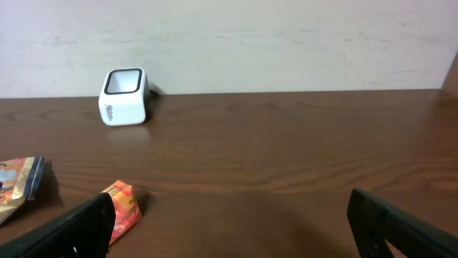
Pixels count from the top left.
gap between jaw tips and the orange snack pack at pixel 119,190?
19.4cm
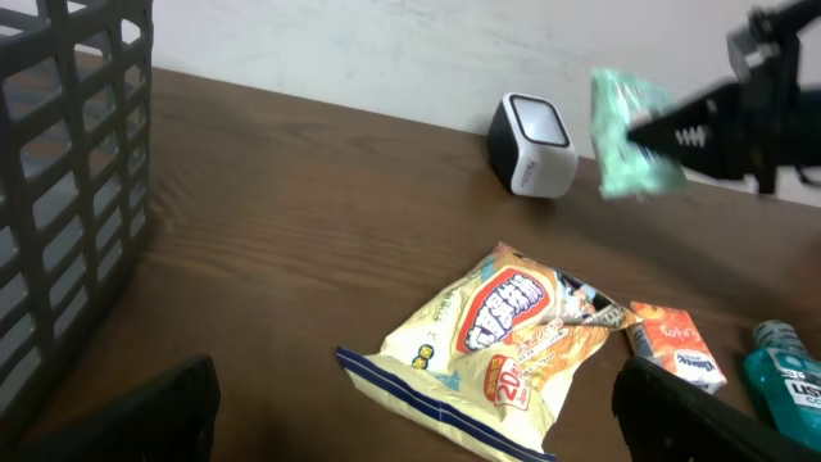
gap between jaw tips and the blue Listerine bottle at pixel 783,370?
37.1cm
